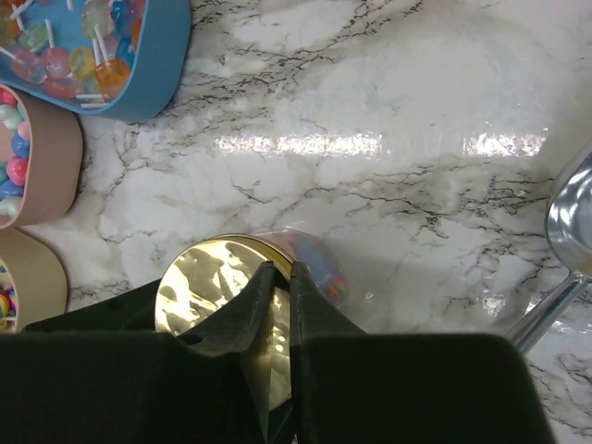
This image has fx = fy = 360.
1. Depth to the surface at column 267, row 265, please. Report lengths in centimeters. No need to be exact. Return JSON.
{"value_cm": 14}
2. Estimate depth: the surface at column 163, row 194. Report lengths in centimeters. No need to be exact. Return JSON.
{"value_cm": 25}
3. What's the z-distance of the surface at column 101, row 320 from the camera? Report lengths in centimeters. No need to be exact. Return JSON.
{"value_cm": 20}
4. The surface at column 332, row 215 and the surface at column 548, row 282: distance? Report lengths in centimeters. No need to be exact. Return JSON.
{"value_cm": 11}
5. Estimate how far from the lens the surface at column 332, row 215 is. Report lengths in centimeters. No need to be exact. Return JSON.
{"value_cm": 21}
